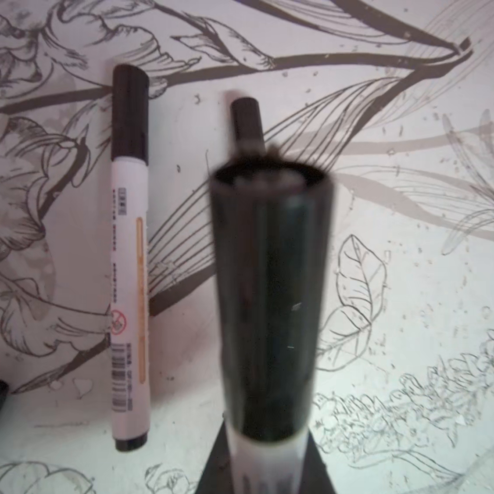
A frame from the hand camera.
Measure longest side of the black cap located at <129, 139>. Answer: It's about 1.3 inches long.
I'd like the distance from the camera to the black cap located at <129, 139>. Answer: 4.5 inches from the camera.
